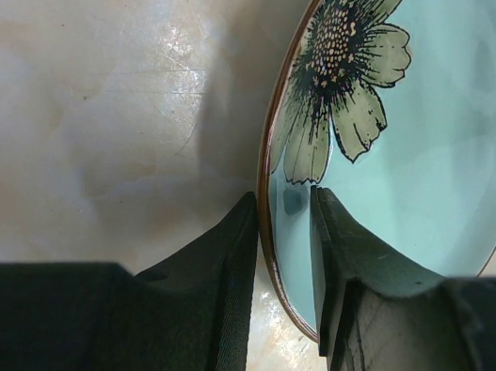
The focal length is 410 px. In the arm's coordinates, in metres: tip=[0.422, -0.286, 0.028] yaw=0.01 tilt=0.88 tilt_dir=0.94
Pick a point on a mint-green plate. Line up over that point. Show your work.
Mint-green plate: pixel (406, 116)
Going straight down, the gripper lands at: (287, 198)
Gap right in the picture ≈ 0.071 m
Gap up in the picture ≈ 0.024 m
Picture right, in the arm's axes = (cos(yaw), sin(yaw)) = (cos(0.01), sin(0.01)) = (1.000, 0.010)
Picture up, in the arm's axes = (-sin(yaw), cos(yaw)) = (-0.010, 1.000)
Move = gap right × picture right + gap up × picture up = 0.071 × (1.000, 0.010) + 0.024 × (-0.010, 1.000) = (0.071, 0.025) m
New position = tip + move = (0.422, -0.286) + (0.071, 0.025) = (0.493, -0.261) m
Length of the move = √(0.071² + 0.025²) = 0.075 m
Already lined up (within 0.02 m)? 0.075 ≥ 0.02, so no
